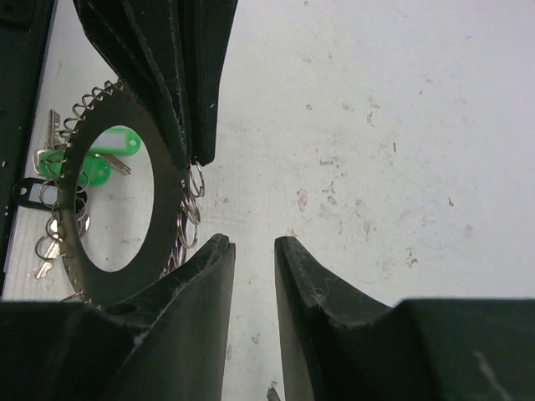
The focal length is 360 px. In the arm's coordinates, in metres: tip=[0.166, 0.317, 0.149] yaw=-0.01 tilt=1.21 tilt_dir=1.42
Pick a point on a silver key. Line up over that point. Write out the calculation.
Silver key: at (119, 166)
Going straight down, the gripper lands at: (187, 279)
Gap right in the picture ≈ -0.060 m
Gap up in the picture ≈ 0.084 m
Picture right, in the arm's axes = (cos(yaw), sin(yaw)) = (cos(-0.01), sin(-0.01)) = (1.000, -0.010)
Picture up, in the arm's axes = (-sin(yaw), cos(yaw)) = (0.010, 1.000)
Move = gap right × picture right + gap up × picture up = -0.060 × (1.000, -0.010) + 0.084 × (0.010, 1.000) = (-0.059, 0.085) m
New position = tip + move = (0.166, 0.317) + (-0.059, 0.085) = (0.107, 0.402) m
Length of the move = √((-0.059)² + 0.085²) = 0.103 m
Lined up before the move (within 0.02 m)? 0.103 ≥ 0.02, so no
